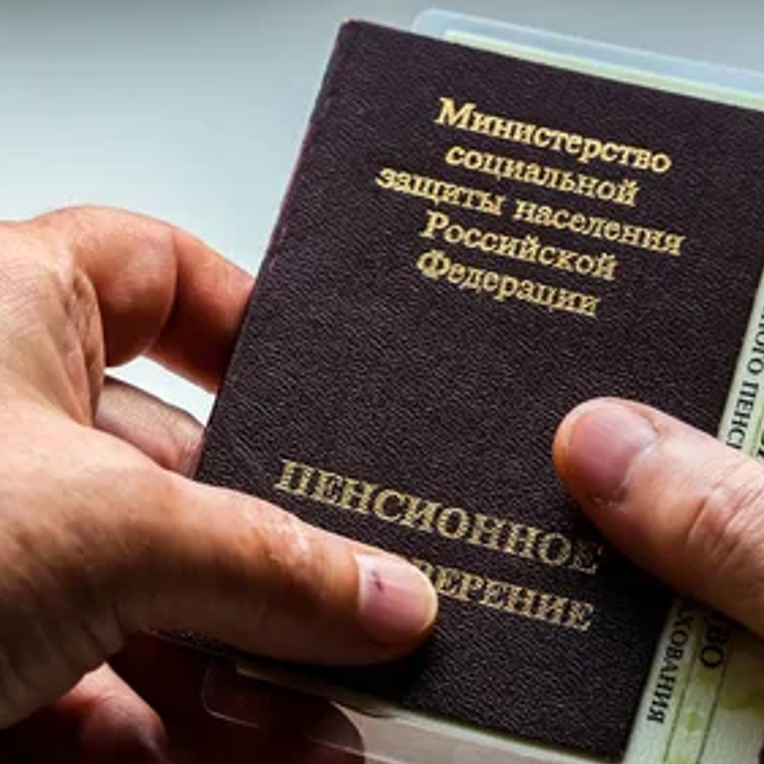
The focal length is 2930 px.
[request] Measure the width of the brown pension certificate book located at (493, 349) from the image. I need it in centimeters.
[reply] 7.4 centimeters
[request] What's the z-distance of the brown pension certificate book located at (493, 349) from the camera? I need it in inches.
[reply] 17.6 inches
